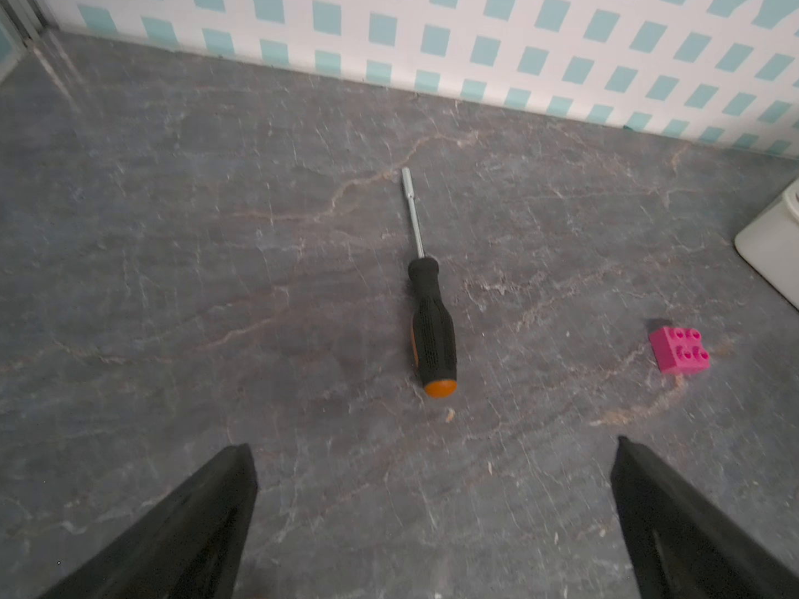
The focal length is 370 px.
(1) Starting at the pink brick at (681,355) in the picture, which horizontal direction leads away from the black-and-orange screwdriver at (430,322), left or right?
Solution: right
(2) When the wrist drifts left in the image from above the black-and-orange screwdriver at (430,322), is it going toward or away from the pink brick at (681,355)?
Solution: away from
